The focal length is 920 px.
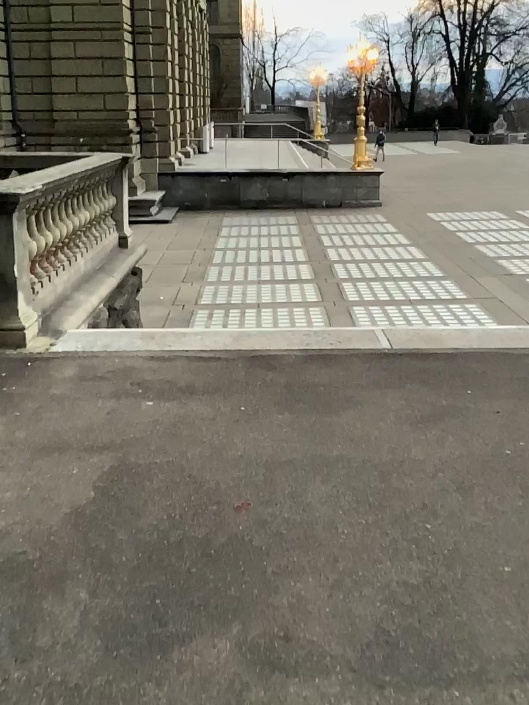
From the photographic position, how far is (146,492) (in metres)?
3.94

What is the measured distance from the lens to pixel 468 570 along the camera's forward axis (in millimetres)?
3291

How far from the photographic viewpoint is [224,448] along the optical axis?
4.43 meters

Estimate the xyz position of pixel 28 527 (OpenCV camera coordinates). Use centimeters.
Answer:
(-91, 67, 361)

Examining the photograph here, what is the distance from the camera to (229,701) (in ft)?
8.48

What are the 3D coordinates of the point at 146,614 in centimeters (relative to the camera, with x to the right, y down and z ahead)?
(-38, 83, 300)

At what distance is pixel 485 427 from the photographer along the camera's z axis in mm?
4713

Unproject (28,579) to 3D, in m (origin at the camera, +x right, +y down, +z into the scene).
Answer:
(-0.81, 0.78, 3.22)

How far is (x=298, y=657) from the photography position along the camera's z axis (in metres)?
2.78

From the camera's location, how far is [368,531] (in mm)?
3590

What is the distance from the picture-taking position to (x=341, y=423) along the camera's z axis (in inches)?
189

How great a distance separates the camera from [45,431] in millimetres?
4611
